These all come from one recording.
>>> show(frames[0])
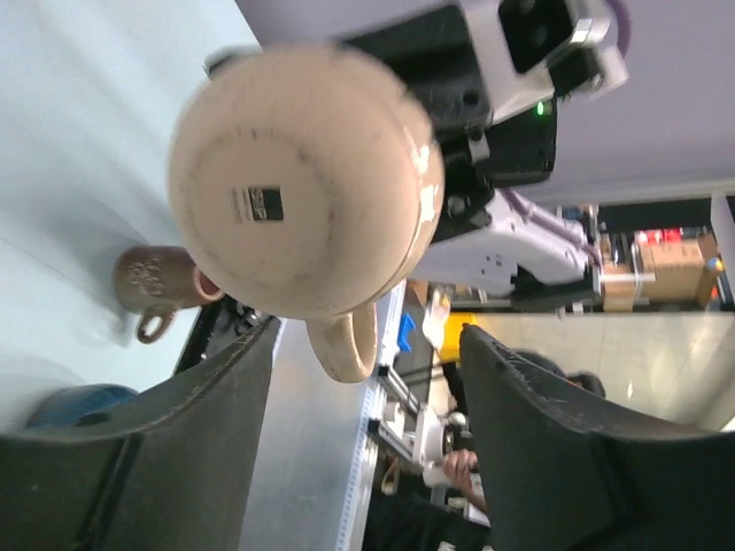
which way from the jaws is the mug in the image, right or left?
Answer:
Left.
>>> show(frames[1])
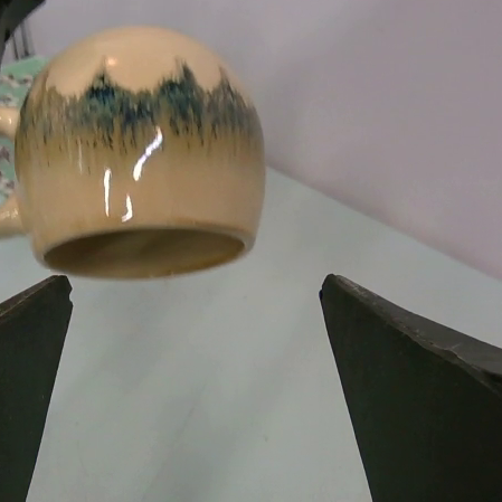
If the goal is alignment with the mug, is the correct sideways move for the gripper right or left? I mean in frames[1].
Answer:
Left.
